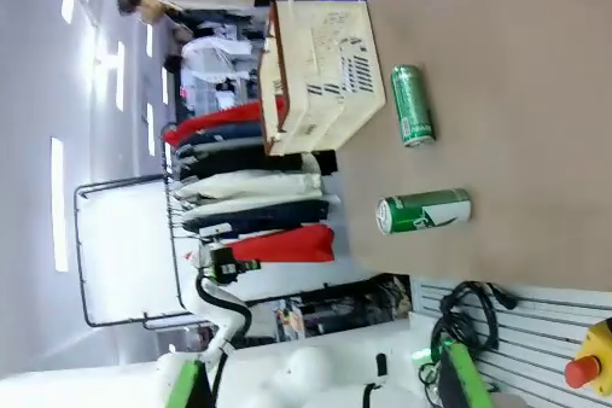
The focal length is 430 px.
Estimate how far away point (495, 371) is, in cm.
82.7
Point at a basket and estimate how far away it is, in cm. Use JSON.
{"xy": [319, 64], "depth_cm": 81.5}
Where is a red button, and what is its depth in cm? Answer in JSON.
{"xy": [582, 369], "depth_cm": 46.6}
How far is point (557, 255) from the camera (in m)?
0.445
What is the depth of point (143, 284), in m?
2.619
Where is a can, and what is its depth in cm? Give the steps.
Position in the image: (419, 211)
Edge pixels: (376, 216), (470, 205)
Size in the image = sqrt((470 - 376)^2 + (216 - 205)^2) = 95 px
True size: about 13.7 cm
Distance = focal length * true size / size in the image = 430 * 13.7 / 95 = 62.0 cm
